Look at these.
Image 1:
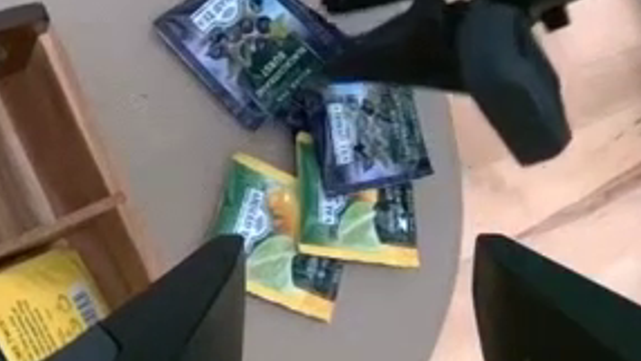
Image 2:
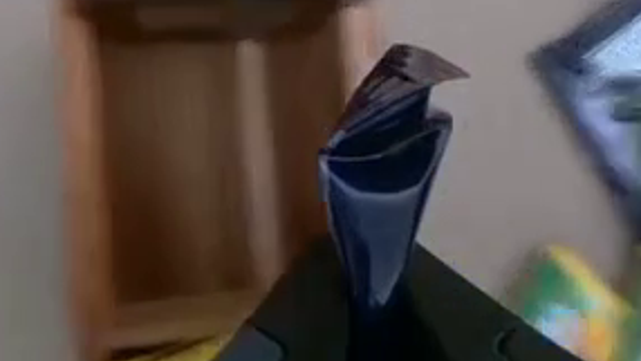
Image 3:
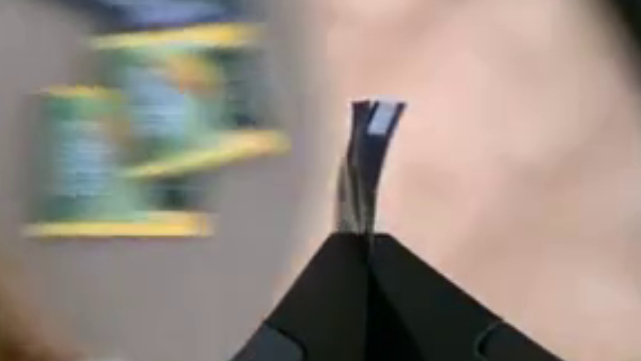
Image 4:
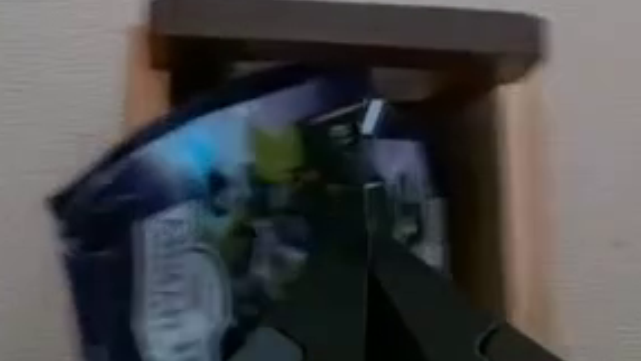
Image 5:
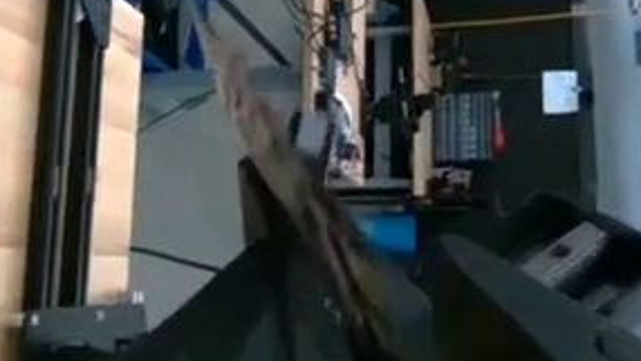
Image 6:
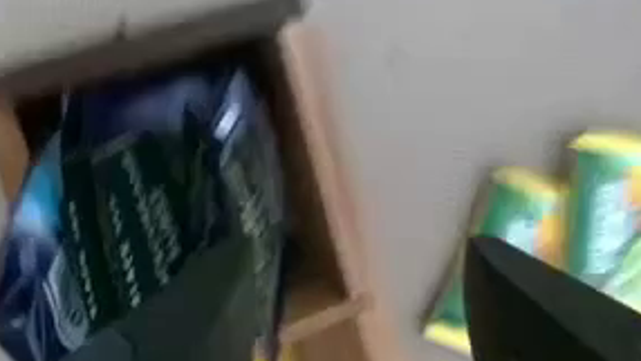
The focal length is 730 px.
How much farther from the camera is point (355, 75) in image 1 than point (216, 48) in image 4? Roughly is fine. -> 8in
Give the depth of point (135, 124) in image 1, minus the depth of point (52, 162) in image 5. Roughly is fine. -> -12in
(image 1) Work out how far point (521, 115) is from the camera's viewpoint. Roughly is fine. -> ~10in
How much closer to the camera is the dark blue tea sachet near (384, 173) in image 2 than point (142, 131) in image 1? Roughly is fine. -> 10in
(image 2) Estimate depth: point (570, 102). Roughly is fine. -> ~10in
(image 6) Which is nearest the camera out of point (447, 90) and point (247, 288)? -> point (247, 288)
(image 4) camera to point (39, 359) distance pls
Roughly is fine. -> ~6in
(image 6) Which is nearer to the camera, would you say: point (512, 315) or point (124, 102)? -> point (512, 315)
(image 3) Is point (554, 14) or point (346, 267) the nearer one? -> point (346, 267)
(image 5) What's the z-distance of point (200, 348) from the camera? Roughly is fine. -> ~3in
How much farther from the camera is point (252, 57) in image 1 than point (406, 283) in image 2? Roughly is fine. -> 11in
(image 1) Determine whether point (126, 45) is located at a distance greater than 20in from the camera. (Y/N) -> N
